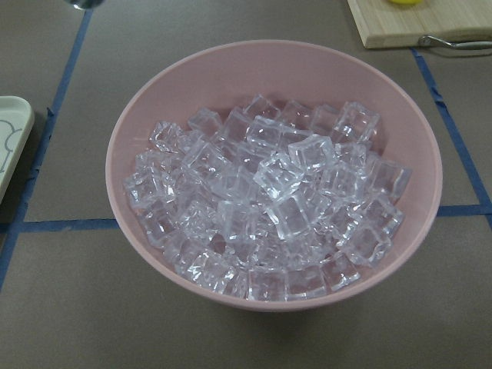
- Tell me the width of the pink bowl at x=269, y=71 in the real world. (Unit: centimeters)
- ~19.7 cm
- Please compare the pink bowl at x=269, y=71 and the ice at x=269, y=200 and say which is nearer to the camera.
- the ice
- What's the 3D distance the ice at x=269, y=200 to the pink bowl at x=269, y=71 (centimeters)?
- ~11.3 cm
